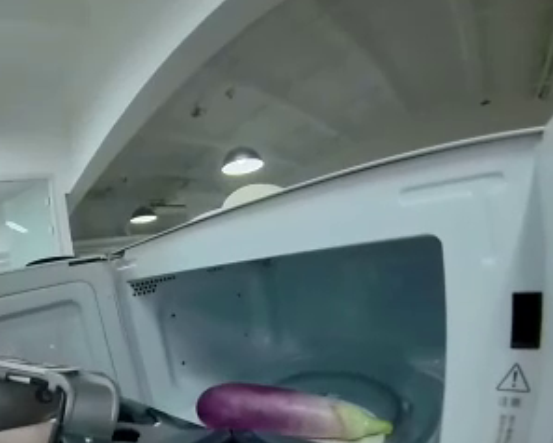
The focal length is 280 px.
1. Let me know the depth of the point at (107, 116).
Its depth is about 201.4 centimetres.
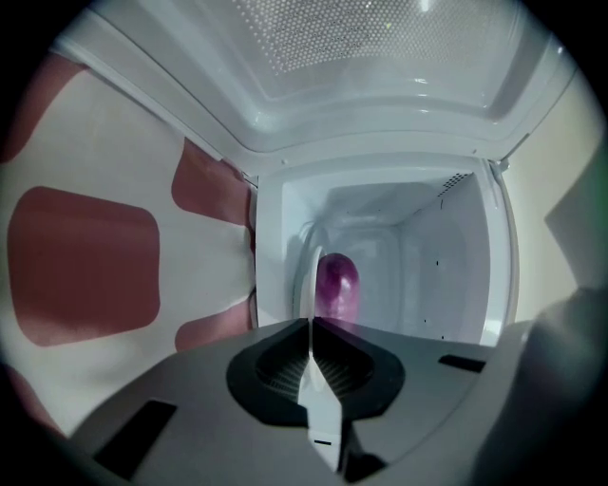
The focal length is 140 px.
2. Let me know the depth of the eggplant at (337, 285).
Its depth is about 11.6 centimetres.
